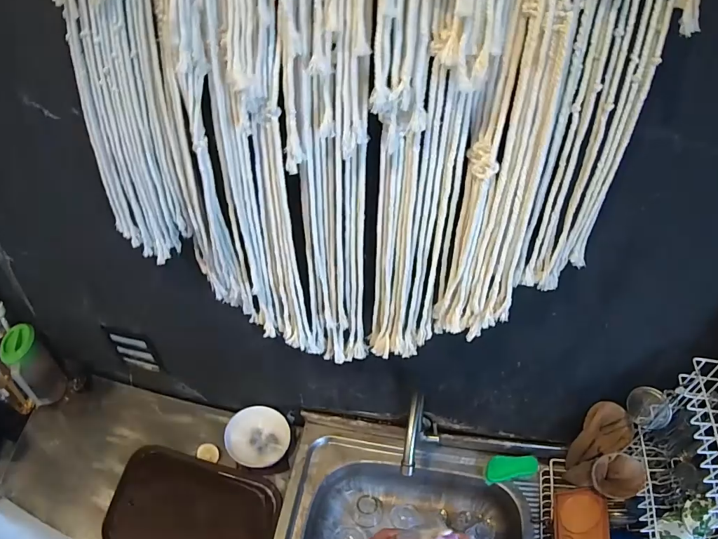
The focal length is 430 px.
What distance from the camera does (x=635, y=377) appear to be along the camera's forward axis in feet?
1.974

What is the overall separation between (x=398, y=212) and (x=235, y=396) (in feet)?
2.186

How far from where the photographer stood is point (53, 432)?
0.906 m

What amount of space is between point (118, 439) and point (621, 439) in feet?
3.780

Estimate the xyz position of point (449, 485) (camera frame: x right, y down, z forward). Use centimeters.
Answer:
(21.0, 51.2, 91.6)

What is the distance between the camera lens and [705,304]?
18.91 inches

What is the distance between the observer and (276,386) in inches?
34.83

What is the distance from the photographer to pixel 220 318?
2.625ft

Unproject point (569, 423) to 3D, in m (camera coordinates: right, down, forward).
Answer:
(0.423, 0.307, 0.755)

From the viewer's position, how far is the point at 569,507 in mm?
706

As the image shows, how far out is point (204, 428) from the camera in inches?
36.42

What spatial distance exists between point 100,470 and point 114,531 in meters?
0.214

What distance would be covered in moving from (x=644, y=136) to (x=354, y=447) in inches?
31.41

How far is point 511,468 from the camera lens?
815 mm

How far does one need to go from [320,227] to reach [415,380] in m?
0.394

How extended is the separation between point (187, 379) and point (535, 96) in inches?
34.94

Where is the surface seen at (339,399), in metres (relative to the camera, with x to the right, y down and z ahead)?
(-0.044, 0.269, 0.869)

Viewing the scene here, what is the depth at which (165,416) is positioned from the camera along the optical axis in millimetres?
964
